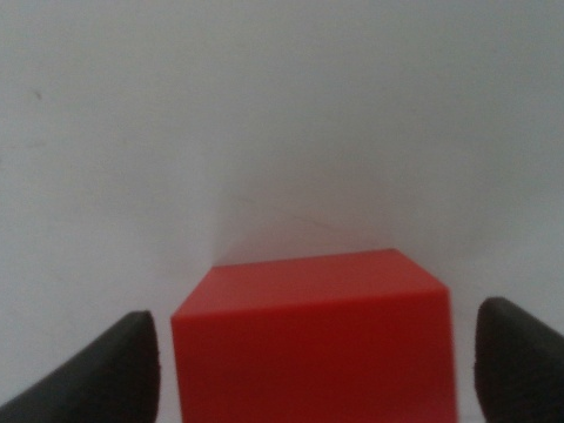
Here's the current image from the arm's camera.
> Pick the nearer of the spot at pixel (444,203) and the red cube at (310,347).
The red cube at (310,347).
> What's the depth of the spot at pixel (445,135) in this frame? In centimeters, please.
14.6 centimeters.
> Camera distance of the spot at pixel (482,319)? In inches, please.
4.4 inches.
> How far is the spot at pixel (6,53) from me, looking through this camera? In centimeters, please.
14.8 centimeters.
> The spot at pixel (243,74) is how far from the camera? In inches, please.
5.7 inches.
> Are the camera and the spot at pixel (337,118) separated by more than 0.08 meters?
Yes.
